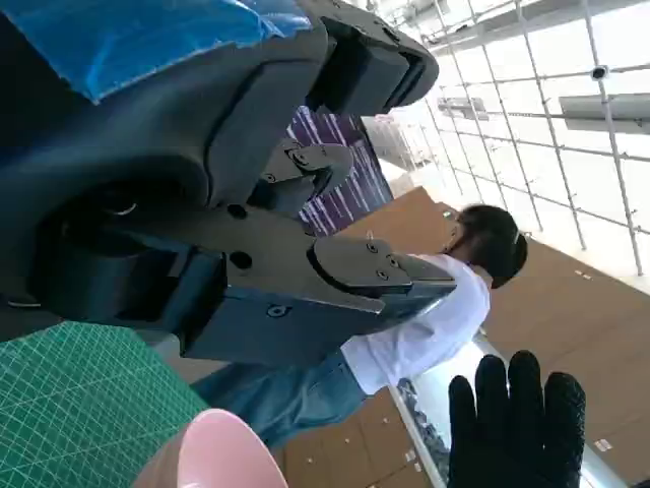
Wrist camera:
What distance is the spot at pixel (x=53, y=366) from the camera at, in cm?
32.5 cm.

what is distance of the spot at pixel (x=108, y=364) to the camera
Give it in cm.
39.1 cm.

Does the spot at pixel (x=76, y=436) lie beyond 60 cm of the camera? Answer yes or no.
No.

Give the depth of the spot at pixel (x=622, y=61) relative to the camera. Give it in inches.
88.0 in.

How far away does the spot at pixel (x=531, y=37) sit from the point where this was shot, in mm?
2756 mm.

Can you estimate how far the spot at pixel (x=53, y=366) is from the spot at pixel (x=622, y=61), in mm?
2936 mm.

